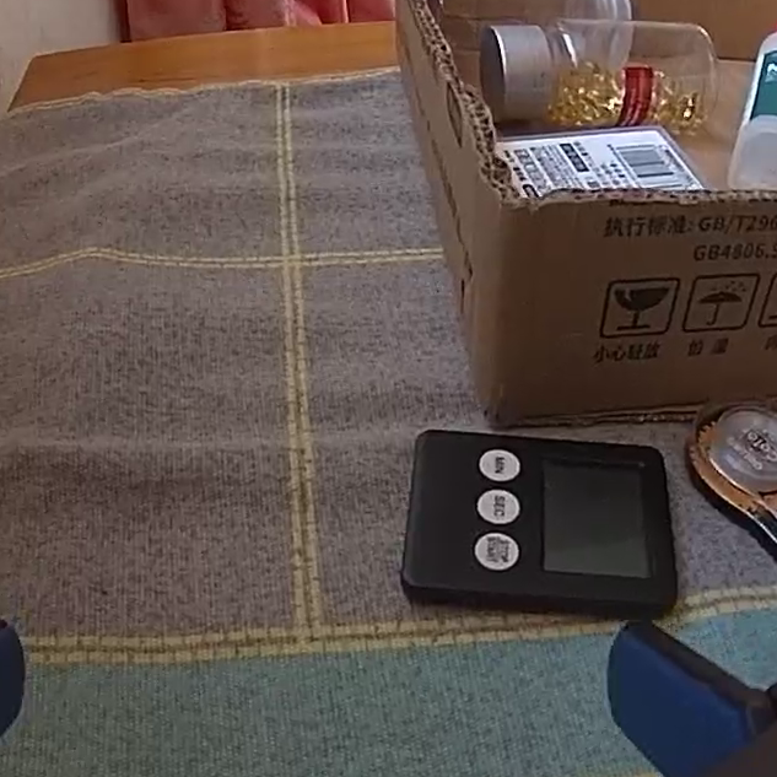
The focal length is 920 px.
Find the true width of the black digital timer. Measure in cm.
Approximately 6.8 centimeters
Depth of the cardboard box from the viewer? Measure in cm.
Approximately 22.5 centimeters
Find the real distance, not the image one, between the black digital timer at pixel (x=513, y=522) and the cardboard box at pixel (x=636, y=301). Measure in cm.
Approximately 6.5 centimeters
